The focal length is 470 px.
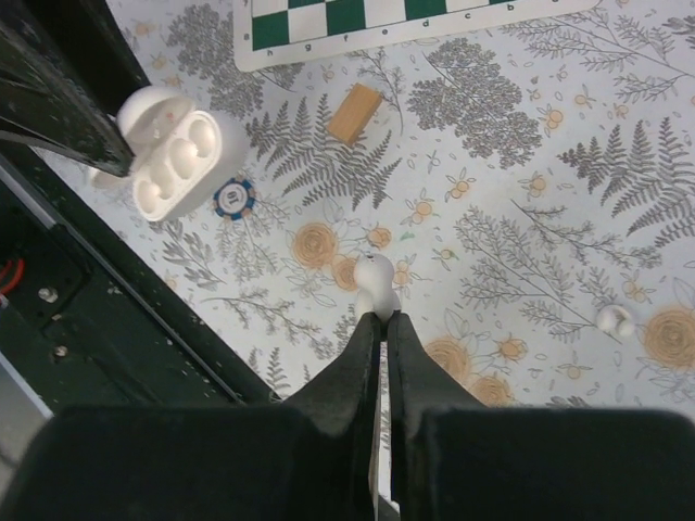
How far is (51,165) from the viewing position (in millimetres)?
498

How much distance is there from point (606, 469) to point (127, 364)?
1.517 ft

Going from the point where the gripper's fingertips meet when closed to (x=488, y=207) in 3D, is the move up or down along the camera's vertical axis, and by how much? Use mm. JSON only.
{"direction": "up", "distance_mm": 63}

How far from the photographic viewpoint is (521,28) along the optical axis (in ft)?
1.29

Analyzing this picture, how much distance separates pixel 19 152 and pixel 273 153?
0.924 feet

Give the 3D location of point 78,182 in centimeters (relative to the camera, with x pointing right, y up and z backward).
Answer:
(-26.3, 7.6, -48.5)

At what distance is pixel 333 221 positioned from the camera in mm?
408

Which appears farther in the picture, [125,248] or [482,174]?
[125,248]

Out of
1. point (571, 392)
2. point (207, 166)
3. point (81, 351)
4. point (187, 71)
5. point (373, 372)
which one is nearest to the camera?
point (373, 372)

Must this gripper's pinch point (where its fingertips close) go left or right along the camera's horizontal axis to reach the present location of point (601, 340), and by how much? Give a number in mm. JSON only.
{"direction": "right", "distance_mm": 179}

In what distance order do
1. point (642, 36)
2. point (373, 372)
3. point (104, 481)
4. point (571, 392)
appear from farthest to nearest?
1. point (642, 36)
2. point (571, 392)
3. point (373, 372)
4. point (104, 481)

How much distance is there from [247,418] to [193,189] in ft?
0.60

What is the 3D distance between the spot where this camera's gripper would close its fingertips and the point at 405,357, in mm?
46

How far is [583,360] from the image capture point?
0.34 metres

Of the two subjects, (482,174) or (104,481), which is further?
(482,174)

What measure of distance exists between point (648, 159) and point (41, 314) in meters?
0.55

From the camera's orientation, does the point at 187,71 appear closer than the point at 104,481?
No

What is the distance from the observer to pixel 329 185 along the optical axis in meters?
0.41

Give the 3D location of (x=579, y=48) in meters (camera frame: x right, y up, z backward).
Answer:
(0.195, 0.178, -0.378)

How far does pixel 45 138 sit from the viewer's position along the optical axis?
18.6cm

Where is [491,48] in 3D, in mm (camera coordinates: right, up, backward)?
(125, 184, -398)

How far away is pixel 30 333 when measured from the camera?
1.515 ft

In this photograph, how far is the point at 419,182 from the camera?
0.39m

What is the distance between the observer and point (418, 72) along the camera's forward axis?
411mm

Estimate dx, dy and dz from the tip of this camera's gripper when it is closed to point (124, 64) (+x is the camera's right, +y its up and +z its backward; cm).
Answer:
(-10.0, 9.7, -4.4)

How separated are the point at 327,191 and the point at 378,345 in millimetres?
310

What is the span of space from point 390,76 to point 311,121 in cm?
8.1
